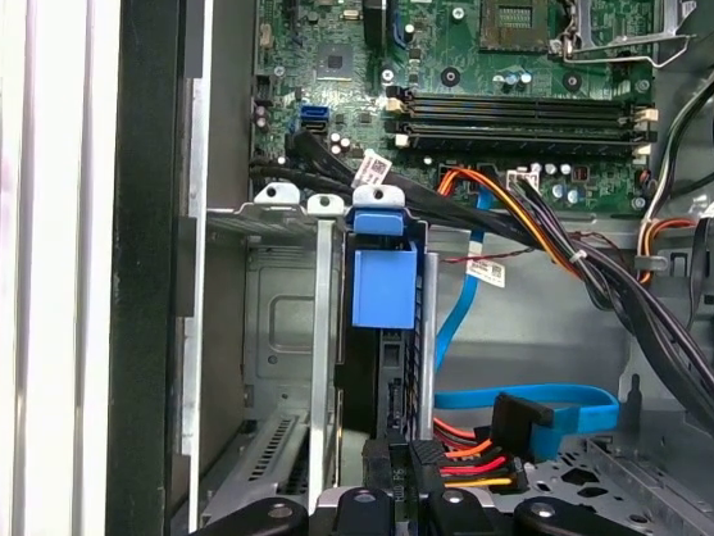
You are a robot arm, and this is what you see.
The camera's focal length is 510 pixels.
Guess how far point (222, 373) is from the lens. Roughly 26.3 cm from the viewpoint.
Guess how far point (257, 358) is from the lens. It's 32.6 cm away.
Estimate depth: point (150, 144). Roughly 15.7 cm.
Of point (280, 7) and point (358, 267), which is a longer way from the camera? Point (280, 7) is the more distant one.
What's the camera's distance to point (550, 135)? 29.6 cm, roughly.
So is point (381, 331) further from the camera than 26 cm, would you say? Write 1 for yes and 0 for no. 0
